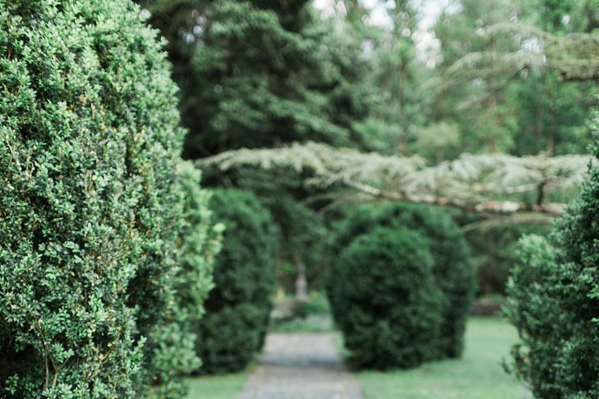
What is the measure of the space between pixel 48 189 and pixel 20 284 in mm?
554

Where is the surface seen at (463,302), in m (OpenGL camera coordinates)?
(3.04, -1.90, -9.91)

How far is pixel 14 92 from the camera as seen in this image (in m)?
3.10

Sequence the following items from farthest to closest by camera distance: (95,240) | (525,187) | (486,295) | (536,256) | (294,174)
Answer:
1. (486,295)
2. (294,174)
3. (525,187)
4. (536,256)
5. (95,240)

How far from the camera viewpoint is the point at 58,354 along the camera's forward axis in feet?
9.98

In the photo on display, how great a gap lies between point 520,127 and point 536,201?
13083mm

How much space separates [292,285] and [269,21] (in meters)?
17.9

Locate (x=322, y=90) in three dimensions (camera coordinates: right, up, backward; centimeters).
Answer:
(58, 281, -1374)

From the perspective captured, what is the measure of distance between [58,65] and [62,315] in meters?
1.44

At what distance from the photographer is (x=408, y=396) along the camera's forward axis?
23.0 feet

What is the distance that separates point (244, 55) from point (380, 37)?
15.3ft

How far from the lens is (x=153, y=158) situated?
3660 millimetres

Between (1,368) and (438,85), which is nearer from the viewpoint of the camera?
(1,368)

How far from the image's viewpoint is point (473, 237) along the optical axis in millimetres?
20656

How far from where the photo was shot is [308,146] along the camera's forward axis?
8820 mm

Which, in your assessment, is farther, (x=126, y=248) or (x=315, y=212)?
(x=315, y=212)

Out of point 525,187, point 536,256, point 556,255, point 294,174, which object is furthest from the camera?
point 294,174

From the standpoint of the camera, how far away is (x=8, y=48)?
3195 millimetres

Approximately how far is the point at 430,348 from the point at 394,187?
9.45ft

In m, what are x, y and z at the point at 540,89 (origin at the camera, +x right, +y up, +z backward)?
(6.75, 3.08, -14.98)

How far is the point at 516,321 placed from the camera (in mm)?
5016

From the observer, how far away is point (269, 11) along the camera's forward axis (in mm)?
11820
